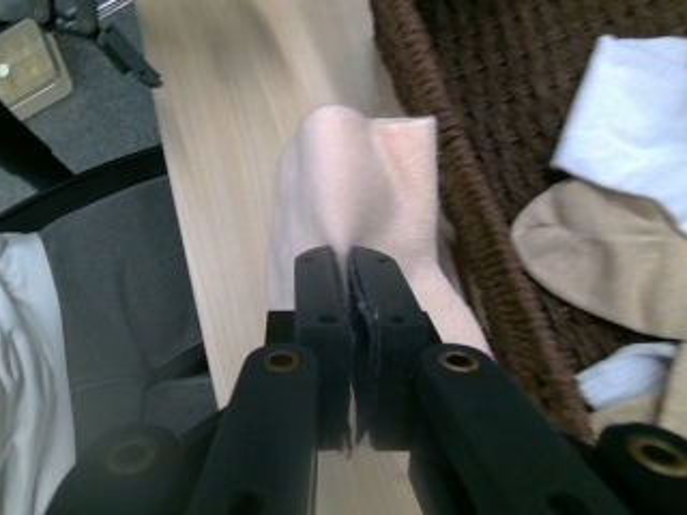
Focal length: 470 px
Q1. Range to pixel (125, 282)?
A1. approximately 38.7 cm

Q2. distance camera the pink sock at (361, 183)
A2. approximately 12.4 cm

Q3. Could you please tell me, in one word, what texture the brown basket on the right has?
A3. Woven

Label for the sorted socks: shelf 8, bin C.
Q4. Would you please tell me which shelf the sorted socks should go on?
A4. The sorted socks should go on shelf 8.

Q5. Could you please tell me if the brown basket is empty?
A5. No, the basket has several fabric items in it.

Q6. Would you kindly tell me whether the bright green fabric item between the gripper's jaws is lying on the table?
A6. The fabric item at the gripper's jaws is actually pale pink rather than bright green, and it is lying on the table.

